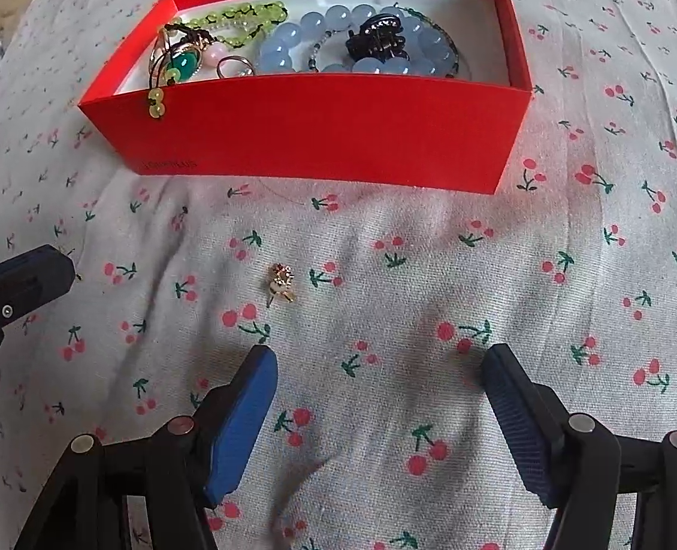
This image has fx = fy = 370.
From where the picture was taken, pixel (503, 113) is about 9.6 centimeters away.
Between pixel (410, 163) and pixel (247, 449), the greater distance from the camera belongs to pixel (410, 163).
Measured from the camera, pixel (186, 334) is 13.7 centimeters away.
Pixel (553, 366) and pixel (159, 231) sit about 17.1 centimeters from each other.
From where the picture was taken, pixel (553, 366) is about 10.7 centimeters away.
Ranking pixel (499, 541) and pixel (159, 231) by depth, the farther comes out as pixel (159, 231).
